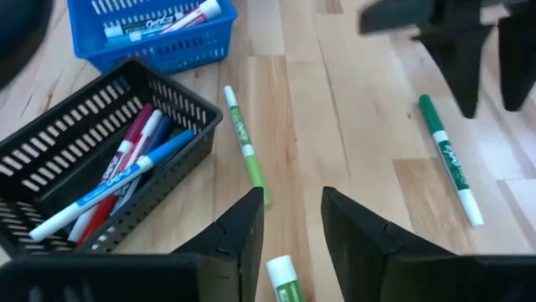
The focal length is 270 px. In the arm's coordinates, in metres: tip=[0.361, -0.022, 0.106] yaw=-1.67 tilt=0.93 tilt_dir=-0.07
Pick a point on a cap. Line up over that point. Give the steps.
Cap: pixel (280, 267)
Where the gripper would land: (289, 258)
Gap right in the picture ≈ -0.006 m
Gap up in the picture ≈ -0.006 m
Picture right, in the arm's axes = (cos(yaw), sin(yaw)) = (cos(-1.67), sin(-1.67)) = (-0.099, -0.995)
Picture up, in the arm's axes = (-sin(yaw), cos(yaw)) = (0.995, -0.099)
Move = gap right * picture right + gap up * picture up = -0.006 * (-0.099, -0.995) + (-0.006) * (0.995, -0.099) = (-0.005, 0.007) m
Target = tip + move = (0.361, -0.022) + (-0.005, 0.007) = (0.356, -0.015) m
Distance to move = sqrt((-0.005)^2 + 0.007^2) = 0.009 m
Lined up before moving (within 0.02 m)? 0.009 < 0.02, so yes
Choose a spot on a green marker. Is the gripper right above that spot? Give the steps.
Green marker: pixel (450, 163)
Where the gripper would land: (289, 258)
Gap right in the picture ≈ 0.148 m
Gap up in the picture ≈ 0.083 m
Picture right, in the arm's axes = (cos(yaw), sin(yaw)) = (cos(-1.67), sin(-1.67)) = (-0.099, -0.995)
Picture up, in the arm's axes = (-sin(yaw), cos(yaw)) = (0.995, -0.099)
Move = gap right * picture right + gap up * picture up = 0.148 * (-0.099, -0.995) + 0.083 * (0.995, -0.099) = (0.068, -0.155) m
Target = tip + move = (0.361, -0.022) + (0.068, -0.155) = (0.429, -0.177) m
Distance to move = sqrt(0.068^2 + (-0.155)^2) = 0.169 m
Lined up (within 0.02 m)? 0.169 >= 0.02, so no
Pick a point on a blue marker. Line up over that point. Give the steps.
Blue marker: pixel (157, 155)
Where the gripper would land: (289, 258)
Gap right in the picture ≈ -0.108 m
Gap up in the picture ≈ 0.079 m
Picture right, in the arm's axes = (cos(yaw), sin(yaw)) = (cos(-1.67), sin(-1.67)) = (-0.099, -0.995)
Picture up, in the arm's axes = (-sin(yaw), cos(yaw)) = (0.995, -0.099)
Move = gap right * picture right + gap up * picture up = -0.108 * (-0.099, -0.995) + 0.079 * (0.995, -0.099) = (0.089, 0.100) m
Target = tip + move = (0.361, -0.022) + (0.089, 0.100) = (0.450, 0.078) m
Distance to move = sqrt(0.089^2 + 0.100^2) = 0.134 m
Lined up before moving (within 0.02 m)? 0.134 >= 0.02, so no
